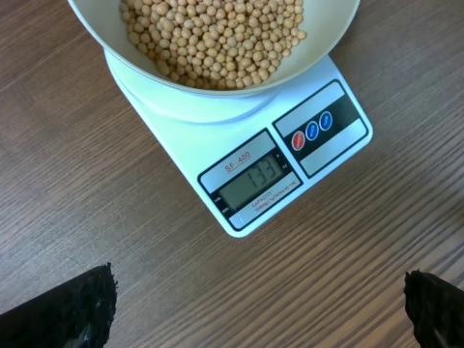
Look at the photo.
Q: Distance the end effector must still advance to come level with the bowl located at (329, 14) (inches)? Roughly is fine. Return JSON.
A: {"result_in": 6}
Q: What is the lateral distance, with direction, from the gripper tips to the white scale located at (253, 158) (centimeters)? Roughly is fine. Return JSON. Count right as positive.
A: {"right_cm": -1}
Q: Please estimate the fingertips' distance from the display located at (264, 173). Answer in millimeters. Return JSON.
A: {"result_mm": 161}
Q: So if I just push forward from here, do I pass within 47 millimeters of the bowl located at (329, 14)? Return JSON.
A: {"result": false}
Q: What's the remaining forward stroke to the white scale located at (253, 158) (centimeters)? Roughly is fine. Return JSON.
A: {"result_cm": 16}
